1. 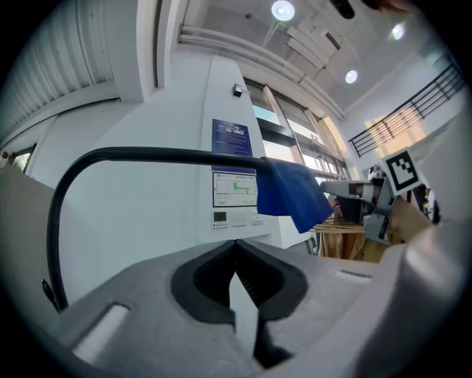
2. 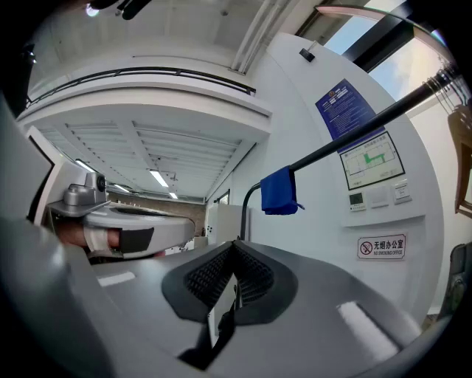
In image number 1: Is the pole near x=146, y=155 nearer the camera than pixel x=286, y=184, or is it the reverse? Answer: The pole near x=146, y=155
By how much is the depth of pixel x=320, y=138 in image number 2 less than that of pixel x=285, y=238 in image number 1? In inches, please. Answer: 15.7 inches
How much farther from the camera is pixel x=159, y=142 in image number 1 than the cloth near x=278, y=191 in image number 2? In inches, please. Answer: 10.0 inches
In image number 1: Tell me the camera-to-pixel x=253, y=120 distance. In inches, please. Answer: ~37.5 inches
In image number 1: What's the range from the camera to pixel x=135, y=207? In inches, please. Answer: ~18.0 inches
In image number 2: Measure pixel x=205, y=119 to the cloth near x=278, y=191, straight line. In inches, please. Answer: ~44.8 inches
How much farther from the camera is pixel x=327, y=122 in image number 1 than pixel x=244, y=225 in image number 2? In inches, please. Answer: 95.2 inches
